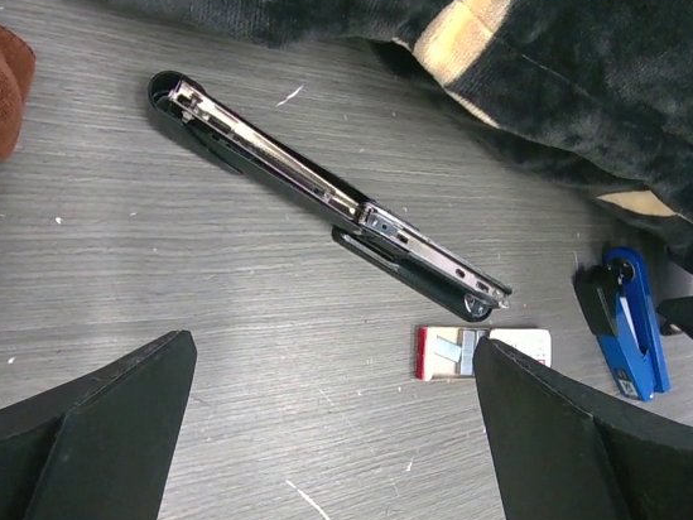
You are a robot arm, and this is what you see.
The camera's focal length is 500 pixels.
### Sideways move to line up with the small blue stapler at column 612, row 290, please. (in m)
To be in line with the small blue stapler at column 612, row 290, the fingertips should slide 0.249 m to the right.

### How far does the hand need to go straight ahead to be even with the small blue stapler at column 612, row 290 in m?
In the gripper's forward direction, the gap from the tips to the small blue stapler at column 612, row 290 measures 0.199 m.

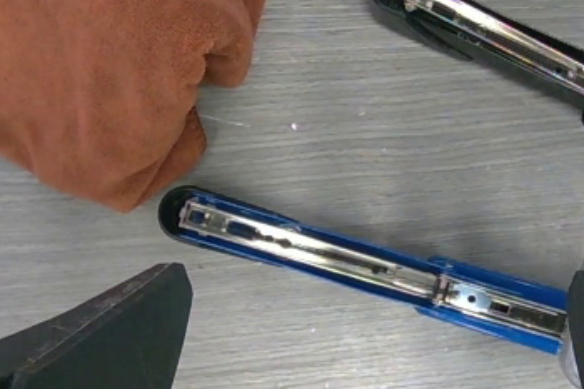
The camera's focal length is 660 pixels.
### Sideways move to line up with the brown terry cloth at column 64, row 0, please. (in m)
To be in line with the brown terry cloth at column 64, row 0, the fingertips should slide 0.125 m to the left.

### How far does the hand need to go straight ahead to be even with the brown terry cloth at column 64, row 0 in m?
In the gripper's forward direction, the gap from the tips to the brown terry cloth at column 64, row 0 measures 0.142 m.

